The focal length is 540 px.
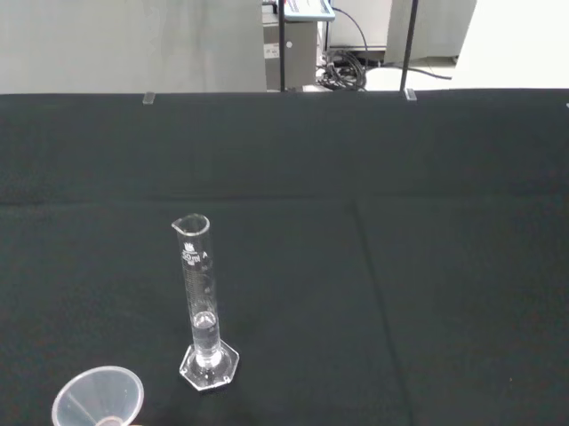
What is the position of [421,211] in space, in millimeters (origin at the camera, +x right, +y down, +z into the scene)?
(193, -3, 779)

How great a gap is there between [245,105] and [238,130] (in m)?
0.088

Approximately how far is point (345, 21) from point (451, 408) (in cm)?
218.0

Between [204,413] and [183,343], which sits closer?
[204,413]

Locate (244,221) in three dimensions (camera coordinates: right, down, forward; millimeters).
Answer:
(-58, 11, 752)

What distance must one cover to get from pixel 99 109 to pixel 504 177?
0.698 m

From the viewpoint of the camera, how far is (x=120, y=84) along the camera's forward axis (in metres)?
1.348

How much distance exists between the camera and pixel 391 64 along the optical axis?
2.485 metres

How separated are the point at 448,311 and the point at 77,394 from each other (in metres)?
0.414

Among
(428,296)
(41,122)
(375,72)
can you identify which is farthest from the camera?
(375,72)

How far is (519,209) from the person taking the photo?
788 millimetres

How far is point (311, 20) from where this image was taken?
1.914 metres

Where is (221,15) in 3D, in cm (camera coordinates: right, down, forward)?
(-16.3, -50.1, 137.5)

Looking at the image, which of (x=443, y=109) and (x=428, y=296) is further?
(x=443, y=109)

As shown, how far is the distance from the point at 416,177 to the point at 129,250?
441mm

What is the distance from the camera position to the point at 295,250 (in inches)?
27.93

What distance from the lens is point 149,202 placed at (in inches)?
30.61

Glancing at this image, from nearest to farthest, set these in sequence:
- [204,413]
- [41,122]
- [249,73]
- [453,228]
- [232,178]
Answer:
[204,413], [453,228], [232,178], [41,122], [249,73]

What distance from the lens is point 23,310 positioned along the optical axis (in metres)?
0.623

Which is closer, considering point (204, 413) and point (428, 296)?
point (204, 413)

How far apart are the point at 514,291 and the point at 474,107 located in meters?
0.465

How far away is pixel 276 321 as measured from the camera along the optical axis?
619 millimetres

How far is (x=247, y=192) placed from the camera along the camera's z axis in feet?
2.636
